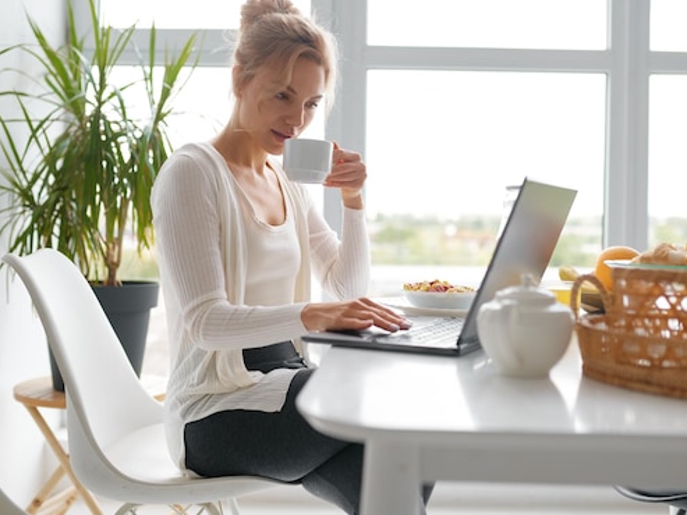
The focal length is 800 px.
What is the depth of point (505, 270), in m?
1.17
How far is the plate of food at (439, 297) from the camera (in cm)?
155.5
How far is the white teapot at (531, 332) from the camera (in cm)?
91.7
